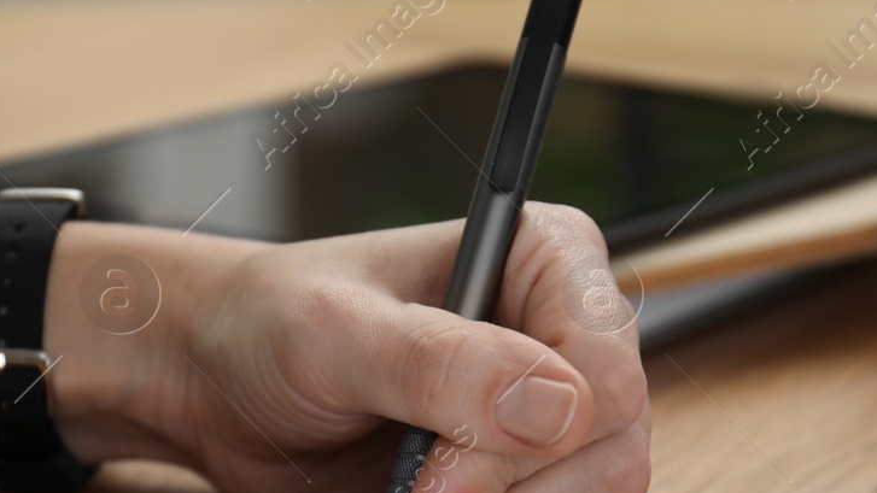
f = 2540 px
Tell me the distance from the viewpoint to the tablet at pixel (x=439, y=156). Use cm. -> ~62.1 centimetres
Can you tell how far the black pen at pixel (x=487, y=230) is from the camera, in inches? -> ~18.5 inches
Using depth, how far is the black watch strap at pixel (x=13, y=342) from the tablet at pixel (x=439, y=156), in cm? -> ~15.5 centimetres
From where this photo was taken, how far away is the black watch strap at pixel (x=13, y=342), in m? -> ~0.506 metres
